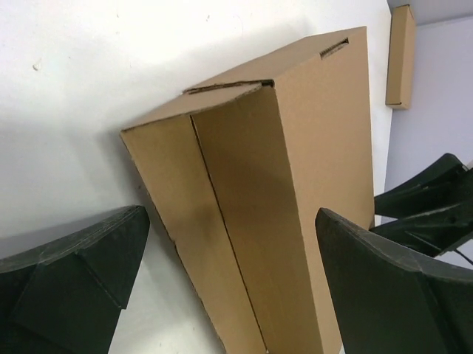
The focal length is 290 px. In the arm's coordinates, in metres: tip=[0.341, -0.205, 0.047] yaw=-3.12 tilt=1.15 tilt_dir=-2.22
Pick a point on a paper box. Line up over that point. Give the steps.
Paper box: at (295, 147)
Spot straight below the gripper: (185, 203)
Gap right in the picture ≈ 0.028 m
Gap up in the picture ≈ 0.033 m
Picture right, in the arm's axes = (cos(yaw), sin(yaw)) = (cos(-3.12), sin(-3.12)) = (-1.000, -0.022)
Picture up, in the arm's axes = (-sin(yaw), cos(yaw)) = (0.022, -1.000)
Move = gap right * picture right + gap up * picture up = 0.028 * (-1.000, -0.022) + 0.033 * (0.022, -1.000) = (-0.027, -0.034) m
New position = tip + move = (0.341, -0.205) + (-0.027, -0.034) = (0.314, -0.239) m
Length of the move = sqrt((-0.027)^2 + (-0.034)^2) = 0.043 m
Lined up before the move (within 0.02 m)? 0.043 >= 0.02, so no
